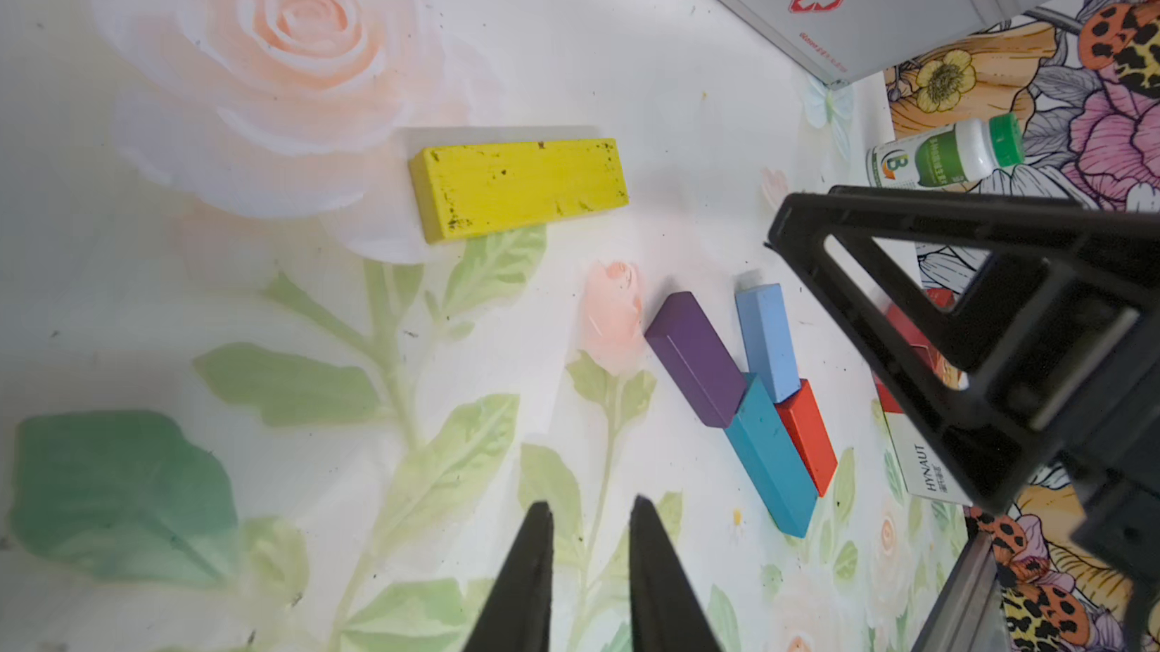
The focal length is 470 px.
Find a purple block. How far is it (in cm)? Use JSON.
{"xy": [683, 338], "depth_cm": 22.5}
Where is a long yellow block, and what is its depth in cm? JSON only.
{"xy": [486, 189], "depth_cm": 16.7}
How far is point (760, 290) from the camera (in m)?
0.278
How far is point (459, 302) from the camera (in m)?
0.169
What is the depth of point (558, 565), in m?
0.180
